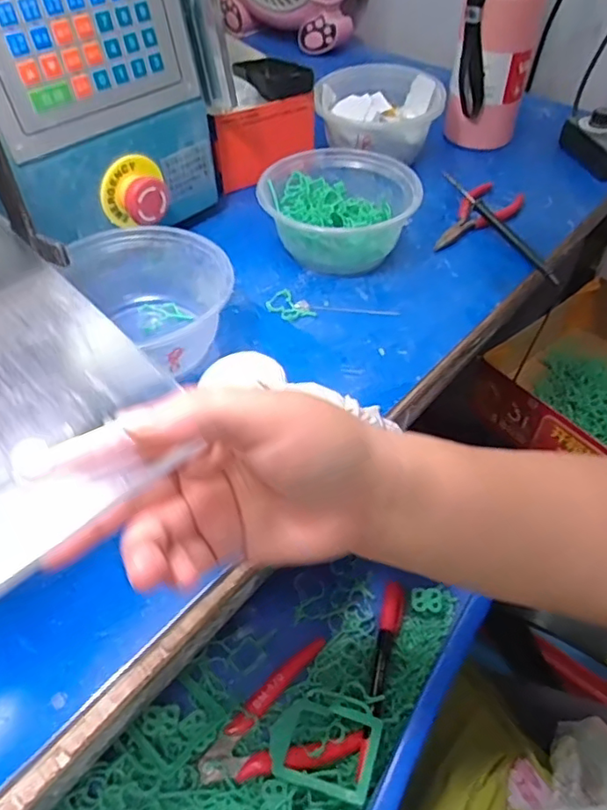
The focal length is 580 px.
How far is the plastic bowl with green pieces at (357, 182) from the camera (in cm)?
51.2
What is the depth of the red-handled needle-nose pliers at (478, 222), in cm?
55.4
